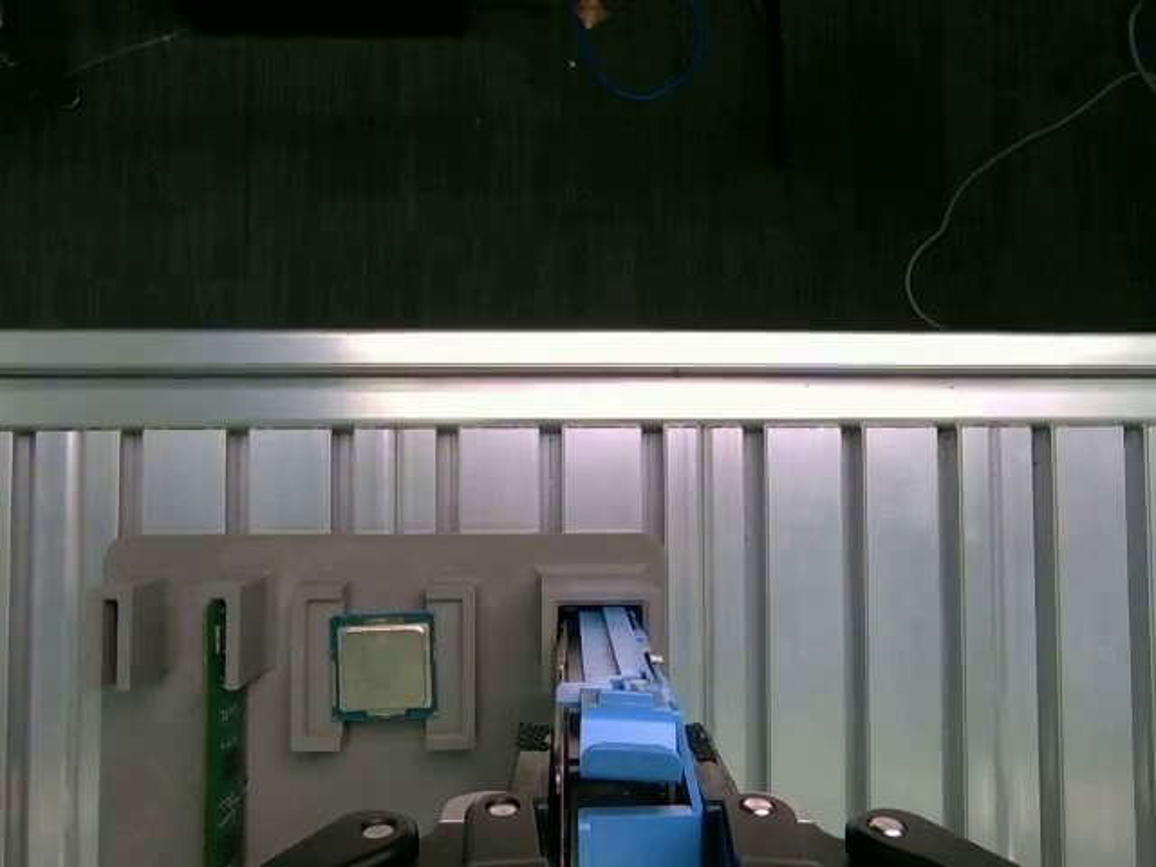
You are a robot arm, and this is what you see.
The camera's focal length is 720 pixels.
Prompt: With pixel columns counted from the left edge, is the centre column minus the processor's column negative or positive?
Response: positive

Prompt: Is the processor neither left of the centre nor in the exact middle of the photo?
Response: no

